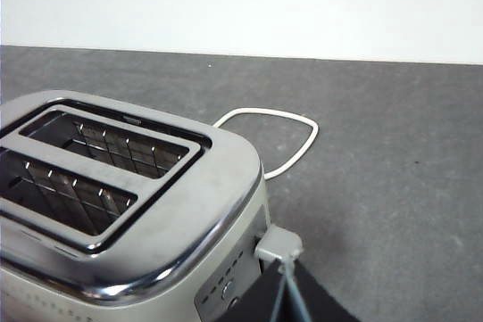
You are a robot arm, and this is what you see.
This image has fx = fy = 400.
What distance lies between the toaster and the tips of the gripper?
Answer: 0.141 meters
